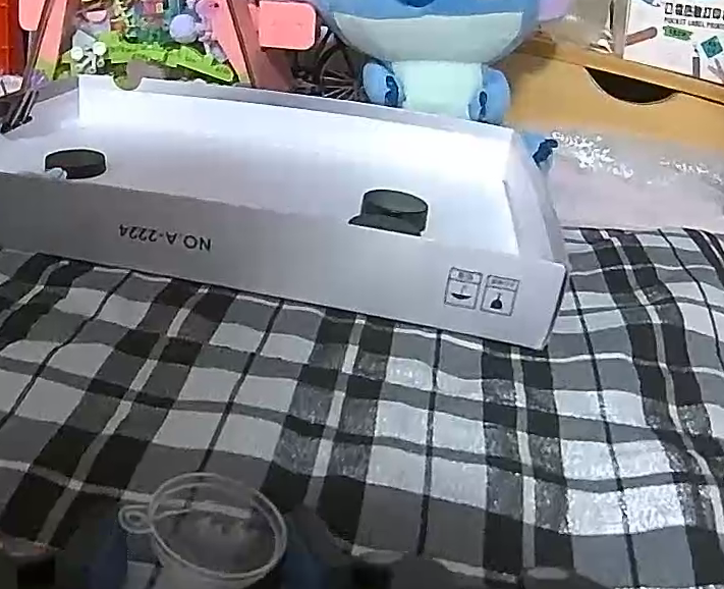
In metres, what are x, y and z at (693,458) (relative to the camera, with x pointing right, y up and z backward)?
(0.112, -0.051, -0.231)

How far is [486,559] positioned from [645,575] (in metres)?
0.046

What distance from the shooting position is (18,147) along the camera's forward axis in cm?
40.6

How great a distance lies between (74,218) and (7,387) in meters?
0.093

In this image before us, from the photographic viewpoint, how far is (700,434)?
251 mm

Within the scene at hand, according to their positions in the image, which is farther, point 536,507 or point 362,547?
point 536,507

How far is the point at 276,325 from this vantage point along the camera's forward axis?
27.3 centimetres

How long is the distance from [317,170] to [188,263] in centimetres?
16.1

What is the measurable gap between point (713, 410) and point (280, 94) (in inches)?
13.23

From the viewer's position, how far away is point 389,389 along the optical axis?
24.9 cm

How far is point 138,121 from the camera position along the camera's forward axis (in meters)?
0.482

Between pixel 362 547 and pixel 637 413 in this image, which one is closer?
pixel 362 547

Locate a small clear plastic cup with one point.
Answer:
(213,529)

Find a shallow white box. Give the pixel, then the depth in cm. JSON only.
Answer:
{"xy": [213, 238], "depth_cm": 28.5}

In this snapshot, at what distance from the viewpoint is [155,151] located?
0.433m

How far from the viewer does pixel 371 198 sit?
384 mm

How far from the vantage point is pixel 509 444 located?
9.12 inches

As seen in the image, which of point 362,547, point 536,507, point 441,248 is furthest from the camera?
point 441,248

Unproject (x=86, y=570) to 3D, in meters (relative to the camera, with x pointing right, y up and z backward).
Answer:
(-0.035, -0.036, -0.089)
